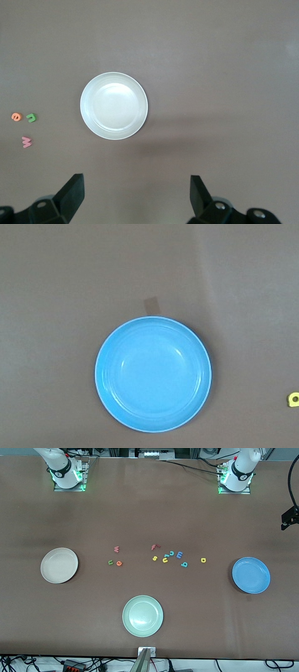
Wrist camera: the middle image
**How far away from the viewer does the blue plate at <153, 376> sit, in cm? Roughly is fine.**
About 57 centimetres.

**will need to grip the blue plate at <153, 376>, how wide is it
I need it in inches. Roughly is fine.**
About 8 inches.

